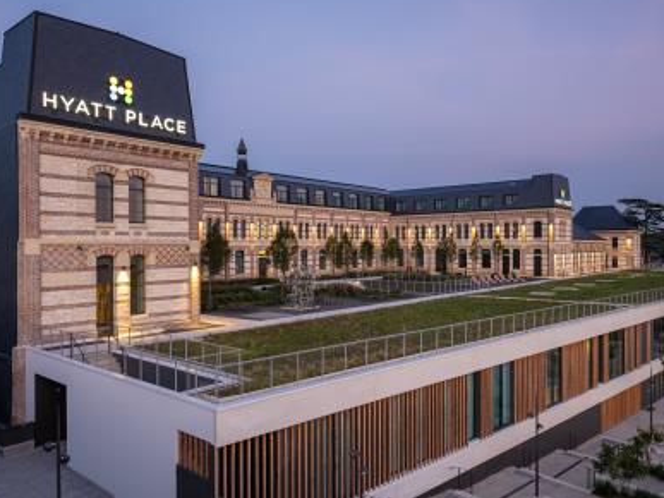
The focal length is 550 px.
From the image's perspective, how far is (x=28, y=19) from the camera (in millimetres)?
21413

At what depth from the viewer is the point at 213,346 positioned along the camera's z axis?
18849 mm

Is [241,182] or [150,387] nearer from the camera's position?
[150,387]

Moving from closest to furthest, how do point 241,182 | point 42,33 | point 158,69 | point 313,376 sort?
point 313,376
point 42,33
point 158,69
point 241,182

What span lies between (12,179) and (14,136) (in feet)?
5.18

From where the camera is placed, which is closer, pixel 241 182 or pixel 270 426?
pixel 270 426

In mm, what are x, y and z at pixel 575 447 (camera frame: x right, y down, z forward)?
(11694, 9528, 26409)

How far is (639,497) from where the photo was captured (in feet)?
60.7

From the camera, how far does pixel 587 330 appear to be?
26980 millimetres

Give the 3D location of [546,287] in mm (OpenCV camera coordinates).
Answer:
(19671, 3572, 50757)

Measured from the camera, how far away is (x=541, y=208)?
6993 centimetres

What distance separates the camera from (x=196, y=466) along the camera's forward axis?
13176mm

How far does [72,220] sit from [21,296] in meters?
3.42

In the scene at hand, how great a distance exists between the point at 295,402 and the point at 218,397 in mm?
1937

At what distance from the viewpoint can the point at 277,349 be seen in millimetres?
20941

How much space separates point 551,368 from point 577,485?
555cm

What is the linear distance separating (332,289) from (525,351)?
29.8m

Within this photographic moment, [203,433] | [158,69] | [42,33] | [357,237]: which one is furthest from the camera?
[357,237]

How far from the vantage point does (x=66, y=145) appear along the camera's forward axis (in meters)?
21.6

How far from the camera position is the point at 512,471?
21461mm

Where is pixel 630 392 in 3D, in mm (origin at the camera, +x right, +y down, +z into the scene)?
(17297, 8319, 31923)

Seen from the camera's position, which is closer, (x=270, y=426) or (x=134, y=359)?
(x=270, y=426)

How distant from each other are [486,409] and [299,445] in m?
9.36
